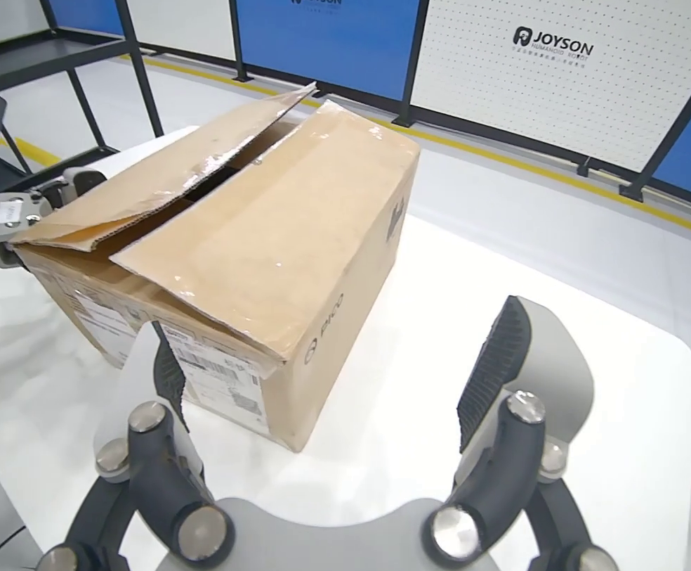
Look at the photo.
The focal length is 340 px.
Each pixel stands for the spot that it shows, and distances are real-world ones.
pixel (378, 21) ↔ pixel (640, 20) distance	142.6 centimeters.
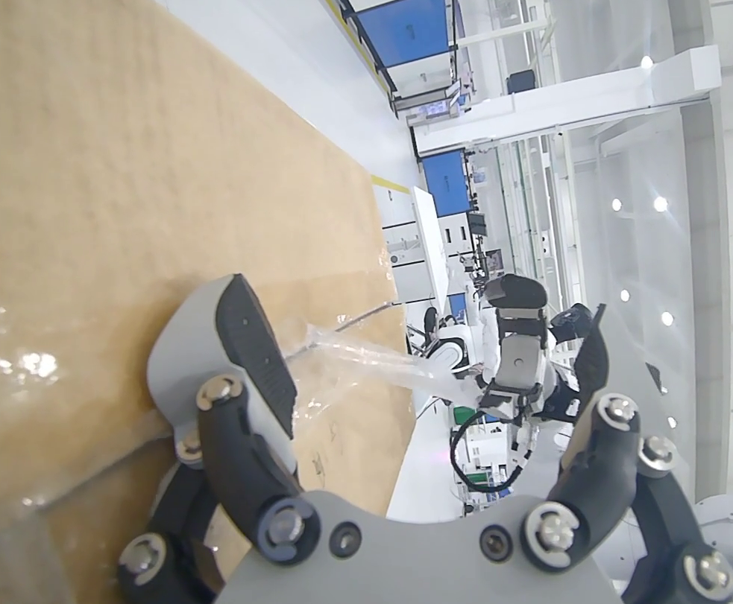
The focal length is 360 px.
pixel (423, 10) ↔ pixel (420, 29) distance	33.9 centimeters.
